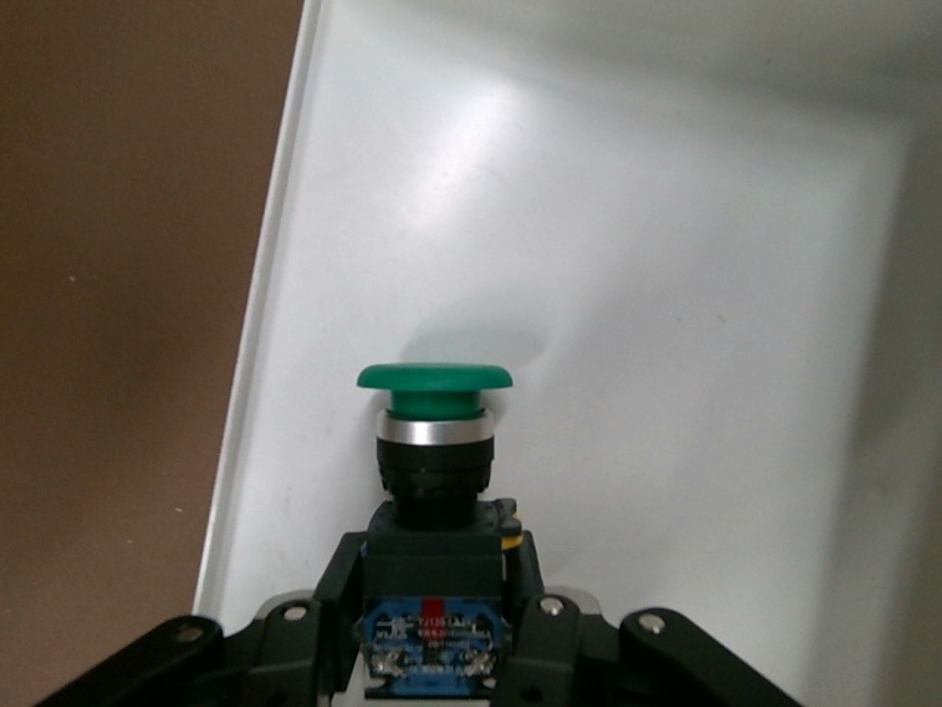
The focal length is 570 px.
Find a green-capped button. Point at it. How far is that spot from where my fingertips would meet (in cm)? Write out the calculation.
Where the fingertips would meet: pixel (436, 563), depth ≈ 16.4 cm
Green-capped button: pixel (427, 391), depth ≈ 12.7 cm
Ahead = object depth - fingertip depth = 12.7 - 16.4 = -3.7 cm
Right of the fingertips ≈ 0.0 cm
Down from the fingertips ≈ -5.2 cm
Total distance = sqrt(ahead^2 + right^2 + down^2) = sqrt((-3.7)^2 + 0.0^2 + (-5.2)^2) = 6.4 cm
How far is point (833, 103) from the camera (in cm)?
17.5
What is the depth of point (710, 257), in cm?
17.5
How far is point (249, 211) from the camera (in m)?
0.242
